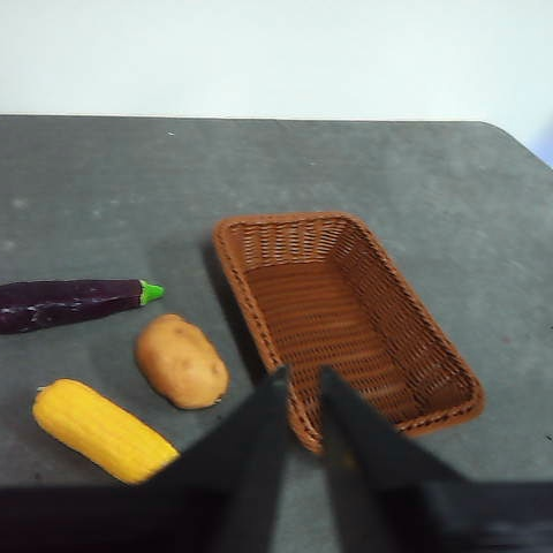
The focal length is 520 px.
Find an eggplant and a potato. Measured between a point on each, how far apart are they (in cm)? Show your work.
Eggplant: pixel (12, 308), depth ≈ 45.4 cm
Potato: pixel (177, 360), depth ≈ 43.6 cm
Gap in the image plane ≈ 15.3 cm
Depth gap = 45.4 - 43.6 = 1.8 cm
Straight-line distance = sqrt(gap in the image plane^2 + depth gap^2) = sqrt(15.3^2 + 1.8^2) = 15.4 cm
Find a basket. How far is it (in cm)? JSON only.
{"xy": [324, 298], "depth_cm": 60.7}
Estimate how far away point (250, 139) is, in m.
0.836
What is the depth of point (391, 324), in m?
0.576
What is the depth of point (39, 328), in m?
0.477
